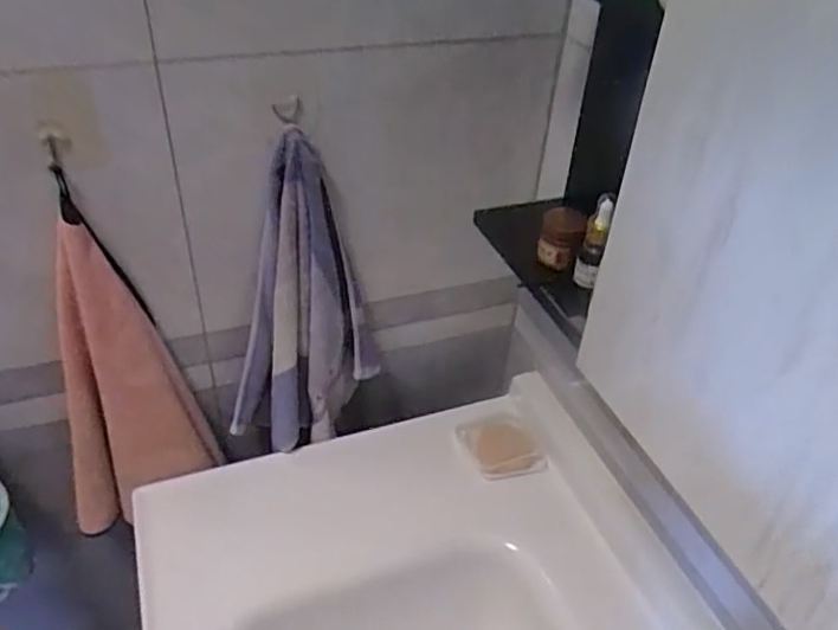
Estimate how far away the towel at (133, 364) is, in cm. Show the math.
Opposite edges: (59, 166), (96, 536)
True size ≈ 38.8 cm
Size in the image = sqrt((96 - 59)^2 + (536 - 166)^2) = 372 px
Focal length ≈ 700 px
Distance from the camera = focal length * true size / size in the image = 700 * 38.8 / 372 = 73.0 cm
